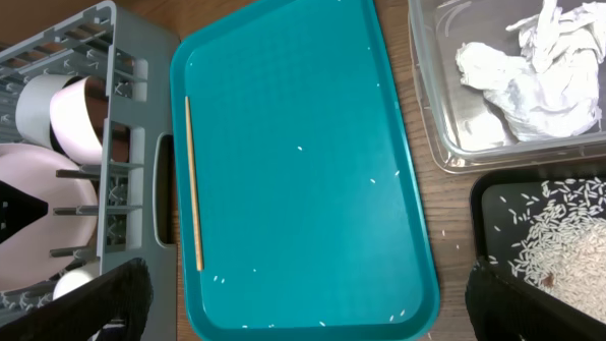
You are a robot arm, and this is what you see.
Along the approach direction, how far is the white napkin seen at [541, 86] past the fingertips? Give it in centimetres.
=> 18.8cm.
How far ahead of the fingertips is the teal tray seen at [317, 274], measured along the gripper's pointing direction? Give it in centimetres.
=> The teal tray seen at [317, 274]: 20.0cm.
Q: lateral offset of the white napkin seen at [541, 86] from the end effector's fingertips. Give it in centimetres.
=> Estimate: 18.4cm right.
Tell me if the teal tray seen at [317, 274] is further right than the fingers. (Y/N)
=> Y
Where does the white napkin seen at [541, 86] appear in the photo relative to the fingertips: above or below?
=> In the photo, the white napkin seen at [541, 86] is above the fingertips.
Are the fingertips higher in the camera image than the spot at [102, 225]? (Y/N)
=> N.
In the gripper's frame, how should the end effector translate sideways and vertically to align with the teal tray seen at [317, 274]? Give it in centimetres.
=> The gripper should go 1.0cm right and 19.3cm down.
